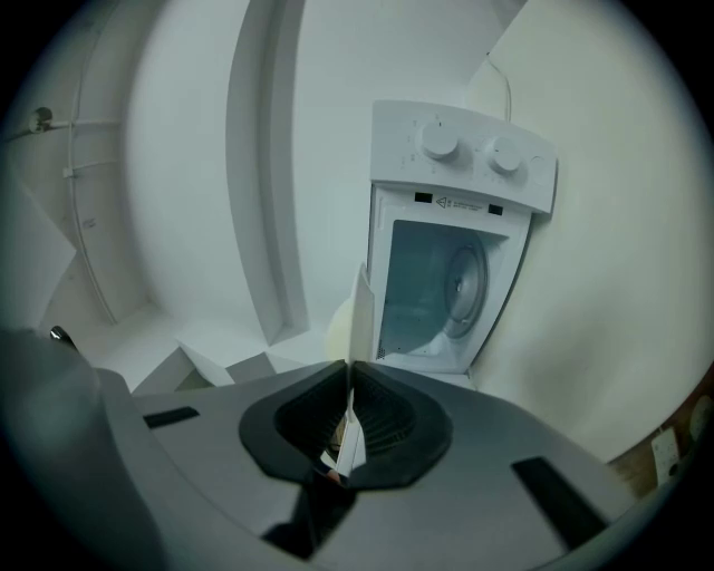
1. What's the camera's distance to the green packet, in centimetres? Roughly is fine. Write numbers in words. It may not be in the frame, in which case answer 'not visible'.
not visible
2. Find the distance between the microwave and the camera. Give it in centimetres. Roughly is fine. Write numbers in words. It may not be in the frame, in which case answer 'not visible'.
Twenty centimetres
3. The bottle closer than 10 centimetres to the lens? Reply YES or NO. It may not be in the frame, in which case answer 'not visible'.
not visible
